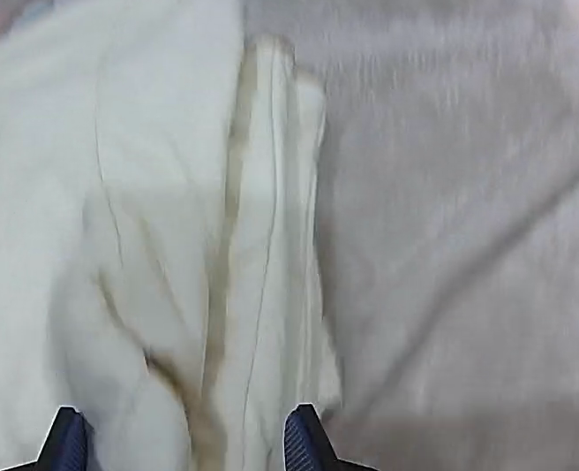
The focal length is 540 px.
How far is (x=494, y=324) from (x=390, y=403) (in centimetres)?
4.9

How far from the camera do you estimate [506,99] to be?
0.263 metres

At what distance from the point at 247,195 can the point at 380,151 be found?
0.131 m

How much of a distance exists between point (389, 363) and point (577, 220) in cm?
10.1

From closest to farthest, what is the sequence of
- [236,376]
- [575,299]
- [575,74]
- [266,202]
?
[236,376] < [266,202] < [575,299] < [575,74]

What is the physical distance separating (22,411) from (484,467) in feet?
0.470

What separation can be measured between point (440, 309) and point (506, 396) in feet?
0.141

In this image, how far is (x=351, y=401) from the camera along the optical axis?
19.1 cm

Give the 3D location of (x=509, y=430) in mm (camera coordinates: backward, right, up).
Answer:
(-167, 77, -63)

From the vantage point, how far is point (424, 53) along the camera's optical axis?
0.304 m

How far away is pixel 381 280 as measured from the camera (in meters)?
0.220

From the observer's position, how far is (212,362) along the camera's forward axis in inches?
5.02

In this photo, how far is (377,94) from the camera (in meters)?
0.294

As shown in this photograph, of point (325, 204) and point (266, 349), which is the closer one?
point (266, 349)

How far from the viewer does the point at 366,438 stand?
0.181 m

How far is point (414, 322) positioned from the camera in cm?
20.3

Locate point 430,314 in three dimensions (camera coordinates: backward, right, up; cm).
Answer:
(-20.3, 5.4, -2.9)

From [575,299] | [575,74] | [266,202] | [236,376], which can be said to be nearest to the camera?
[236,376]

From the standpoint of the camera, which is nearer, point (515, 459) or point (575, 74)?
point (515, 459)

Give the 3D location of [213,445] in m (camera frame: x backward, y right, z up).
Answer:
(-0.117, -0.016, -0.048)

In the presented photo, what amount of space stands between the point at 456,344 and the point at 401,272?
39 millimetres

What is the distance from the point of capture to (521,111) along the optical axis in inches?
10.00

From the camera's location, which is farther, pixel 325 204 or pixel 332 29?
pixel 332 29
